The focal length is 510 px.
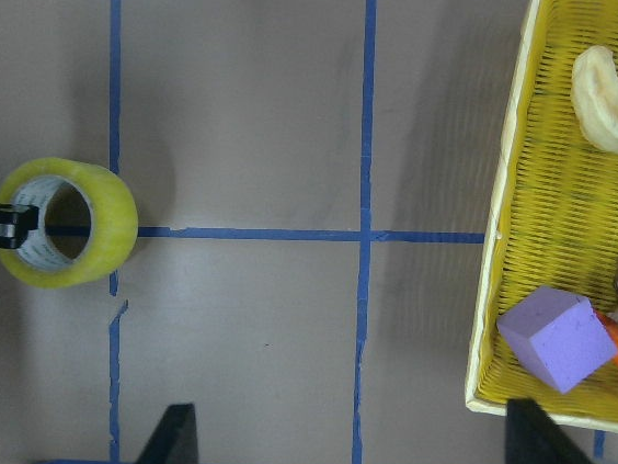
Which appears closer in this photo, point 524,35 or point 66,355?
point 524,35

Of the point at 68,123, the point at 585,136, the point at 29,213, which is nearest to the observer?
the point at 29,213

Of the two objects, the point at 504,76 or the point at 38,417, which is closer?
the point at 504,76

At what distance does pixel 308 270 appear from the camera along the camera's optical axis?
0.489 metres

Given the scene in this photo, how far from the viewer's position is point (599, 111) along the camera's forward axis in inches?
16.74

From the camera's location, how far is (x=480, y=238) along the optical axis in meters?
0.482

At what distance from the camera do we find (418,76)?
0.472 m

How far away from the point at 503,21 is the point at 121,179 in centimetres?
38.8

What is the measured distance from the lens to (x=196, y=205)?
0.488 m

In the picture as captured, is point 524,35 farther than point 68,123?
No

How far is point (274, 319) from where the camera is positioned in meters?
0.494

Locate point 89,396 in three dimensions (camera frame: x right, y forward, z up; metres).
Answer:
(-0.219, 0.506, -0.164)

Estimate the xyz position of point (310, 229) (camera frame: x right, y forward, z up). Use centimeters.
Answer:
(0.2, 48.6, 0.2)

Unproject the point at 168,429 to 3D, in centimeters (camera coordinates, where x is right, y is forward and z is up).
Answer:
(-3.6, 12.9, -5.0)

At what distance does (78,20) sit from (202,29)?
118mm

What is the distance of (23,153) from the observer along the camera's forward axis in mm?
490

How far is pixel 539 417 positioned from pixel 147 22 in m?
0.472

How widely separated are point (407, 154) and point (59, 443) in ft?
1.470

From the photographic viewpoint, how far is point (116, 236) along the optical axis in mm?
427

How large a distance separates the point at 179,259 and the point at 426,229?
0.239 metres

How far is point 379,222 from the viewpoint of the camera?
48.4cm

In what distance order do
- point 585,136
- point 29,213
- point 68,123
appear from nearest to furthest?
point 29,213 → point 585,136 → point 68,123

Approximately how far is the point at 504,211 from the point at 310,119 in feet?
0.632
